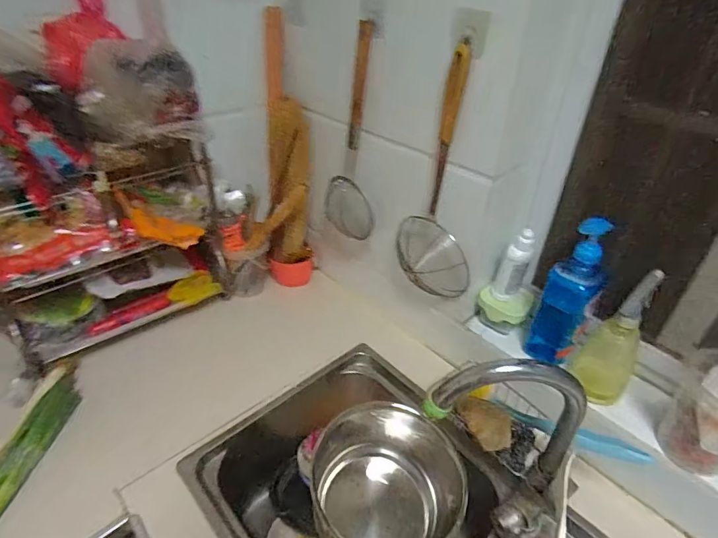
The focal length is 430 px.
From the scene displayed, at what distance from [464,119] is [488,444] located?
467 millimetres

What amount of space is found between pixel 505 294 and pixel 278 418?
1.612ft

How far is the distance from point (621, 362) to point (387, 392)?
0.431 metres

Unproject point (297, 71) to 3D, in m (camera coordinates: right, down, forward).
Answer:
(-0.134, -0.430, 0.938)

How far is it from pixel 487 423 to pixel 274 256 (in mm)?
650

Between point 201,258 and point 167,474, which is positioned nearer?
point 167,474

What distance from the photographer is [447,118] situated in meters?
0.647

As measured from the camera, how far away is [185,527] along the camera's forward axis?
644 mm

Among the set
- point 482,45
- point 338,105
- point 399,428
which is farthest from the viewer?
point 338,105

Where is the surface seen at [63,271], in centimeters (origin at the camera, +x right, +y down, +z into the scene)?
(-52.9, 0.5, 77.1)

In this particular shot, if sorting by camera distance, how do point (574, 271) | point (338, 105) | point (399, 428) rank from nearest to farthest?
point (399, 428)
point (574, 271)
point (338, 105)

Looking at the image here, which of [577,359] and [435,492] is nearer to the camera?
[435,492]

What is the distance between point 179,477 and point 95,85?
649 millimetres

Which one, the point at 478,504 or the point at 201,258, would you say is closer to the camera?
the point at 478,504

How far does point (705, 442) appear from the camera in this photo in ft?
1.882

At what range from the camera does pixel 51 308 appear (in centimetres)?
80.5

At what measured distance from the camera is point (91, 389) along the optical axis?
2.653 ft

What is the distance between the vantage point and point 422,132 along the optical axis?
92.7 centimetres

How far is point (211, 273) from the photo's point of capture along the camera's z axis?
3.321 feet

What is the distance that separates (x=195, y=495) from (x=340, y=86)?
32.79 inches

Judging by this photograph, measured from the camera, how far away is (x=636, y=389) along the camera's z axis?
2.395 feet

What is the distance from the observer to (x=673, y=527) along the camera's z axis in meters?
0.638

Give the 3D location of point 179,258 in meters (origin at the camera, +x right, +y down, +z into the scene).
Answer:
(-0.403, -0.025, 0.970)
